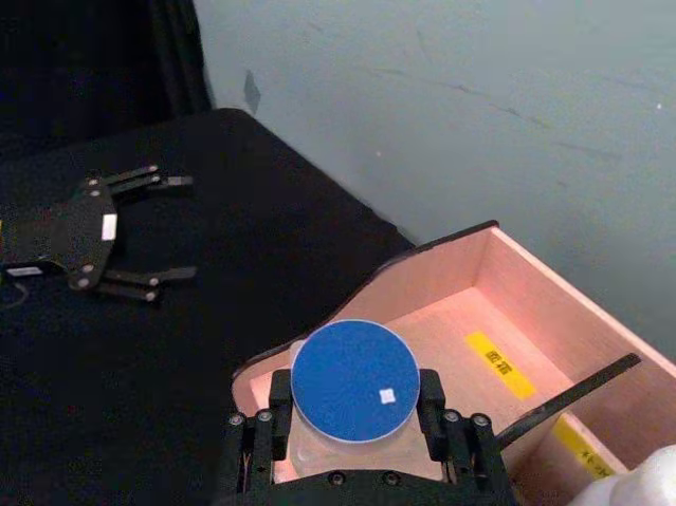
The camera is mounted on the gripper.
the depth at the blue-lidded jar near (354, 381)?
roughly 14.9 centimeters
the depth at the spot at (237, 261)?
roughly 45.4 centimeters
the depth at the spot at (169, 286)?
roughly 27.9 centimeters
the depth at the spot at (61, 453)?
roughly 30.0 centimeters
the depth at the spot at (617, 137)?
roughly 25.3 centimeters
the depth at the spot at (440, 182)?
roughly 40.2 centimeters
